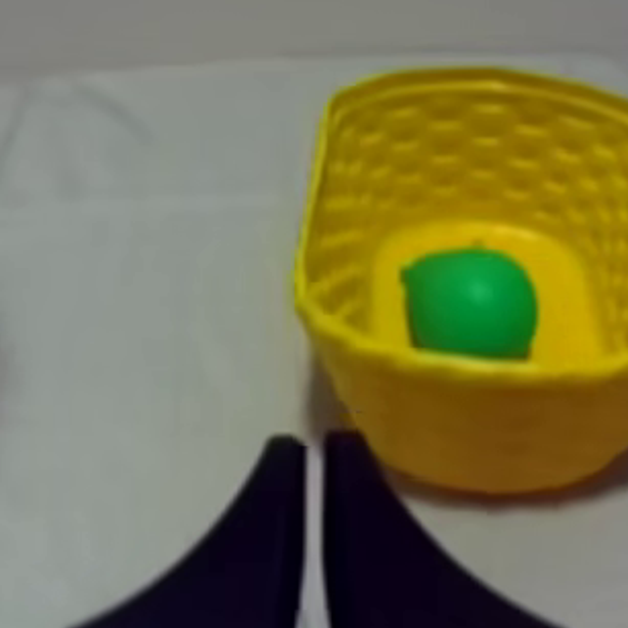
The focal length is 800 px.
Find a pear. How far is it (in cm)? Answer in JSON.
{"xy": [469, 303], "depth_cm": 36.3}
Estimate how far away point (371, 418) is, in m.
0.323
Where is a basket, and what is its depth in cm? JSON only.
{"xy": [516, 412], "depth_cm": 28.7}
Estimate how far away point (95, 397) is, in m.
0.391
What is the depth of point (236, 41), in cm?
64.9
